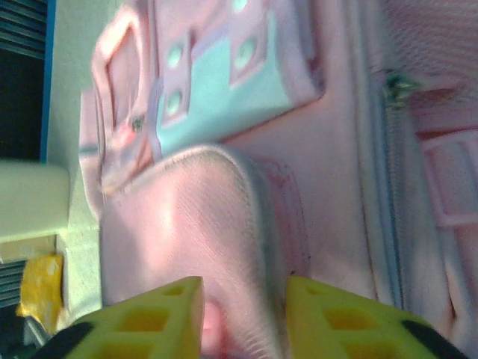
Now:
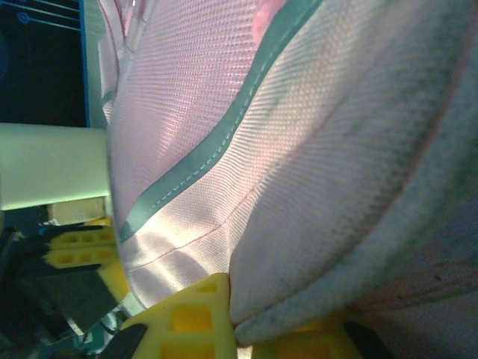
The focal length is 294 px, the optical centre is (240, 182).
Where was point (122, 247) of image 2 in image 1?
hidden
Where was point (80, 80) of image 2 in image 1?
[38, 107]
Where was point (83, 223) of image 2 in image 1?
[29, 258]
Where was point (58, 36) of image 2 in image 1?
[19, 61]
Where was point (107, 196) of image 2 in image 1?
[59, 232]
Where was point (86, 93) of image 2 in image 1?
[44, 121]
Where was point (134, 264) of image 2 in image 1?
hidden
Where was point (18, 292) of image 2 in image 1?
out of view
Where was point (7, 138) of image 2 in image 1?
out of view
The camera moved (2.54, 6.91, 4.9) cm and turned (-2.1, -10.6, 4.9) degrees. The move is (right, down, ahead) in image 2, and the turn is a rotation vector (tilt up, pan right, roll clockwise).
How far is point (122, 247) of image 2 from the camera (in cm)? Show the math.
Match in image 1: hidden, so can't triangulate
Depth ≈ 18.9 cm
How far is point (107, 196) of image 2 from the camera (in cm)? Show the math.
Match in image 1: (59, 232)
Lens distortion: small
With the camera's turn undone = (59, 232) rotated by (2.1, 10.6, -4.9) degrees = (132, 229)
Disparity in y = 229 - 196 = 33 px
Pixels from centre = 229 - 182 = 47 px
Depth = (focal length × move down - pixels from centre × move ahead) / disparity = (294 × 6.91 - 47 × 4.9) / 33 = (2031.54 - 230.3) / 33 = 1801.24 / 33 = 54.6 cm
